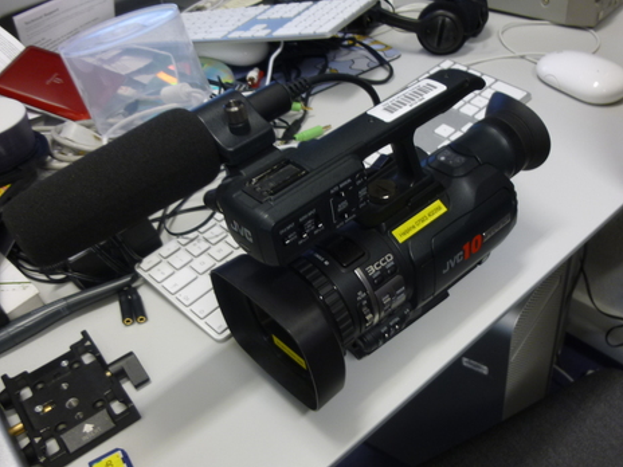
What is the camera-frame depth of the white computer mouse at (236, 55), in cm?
80.5
